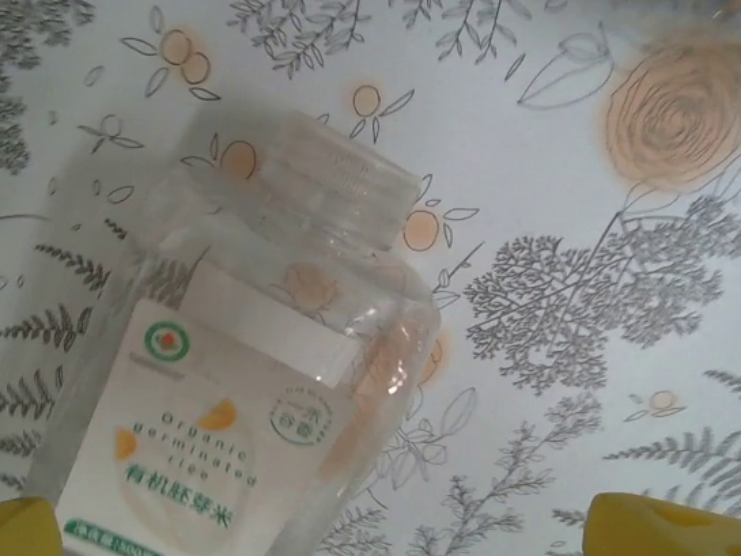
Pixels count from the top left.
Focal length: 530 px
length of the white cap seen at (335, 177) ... 4.8 cm
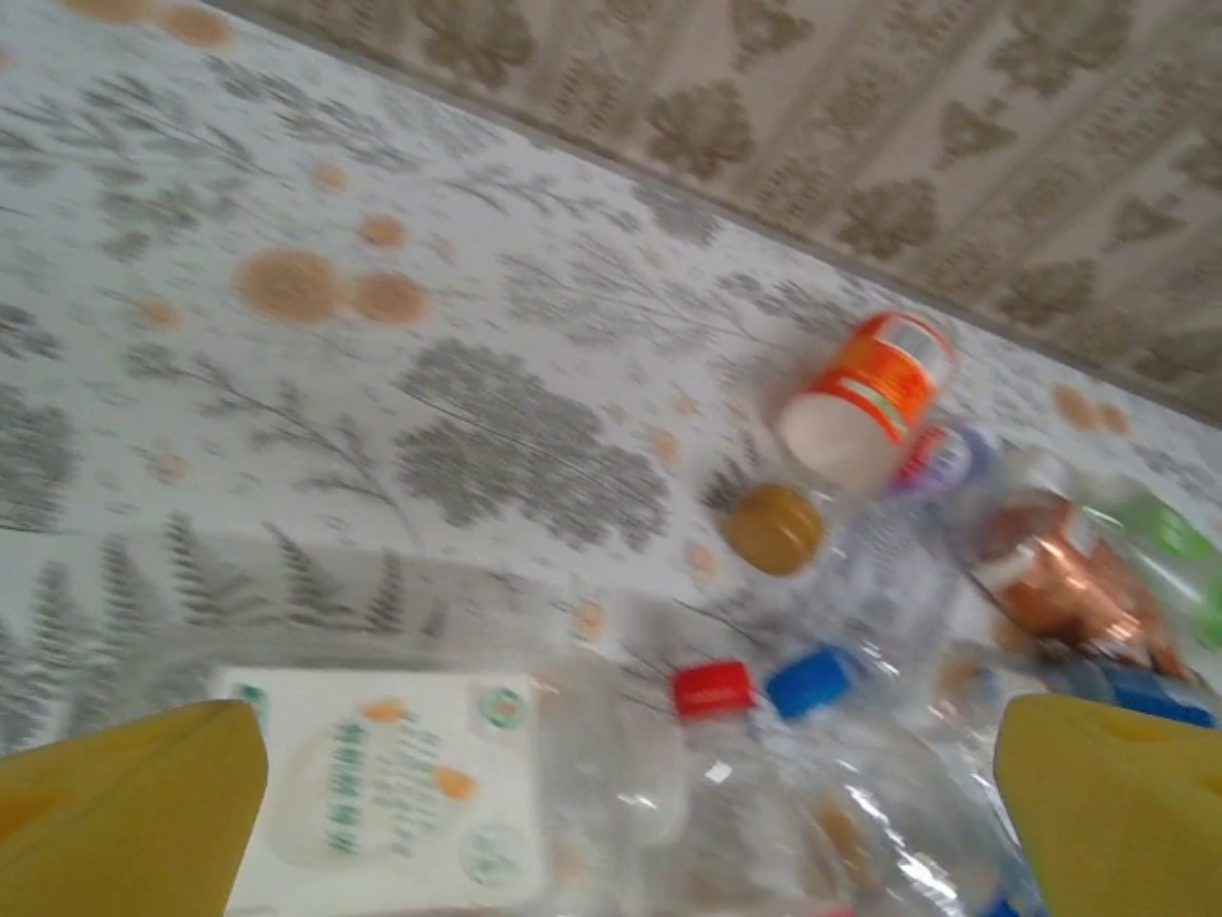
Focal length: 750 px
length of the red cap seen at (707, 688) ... 2.8 cm
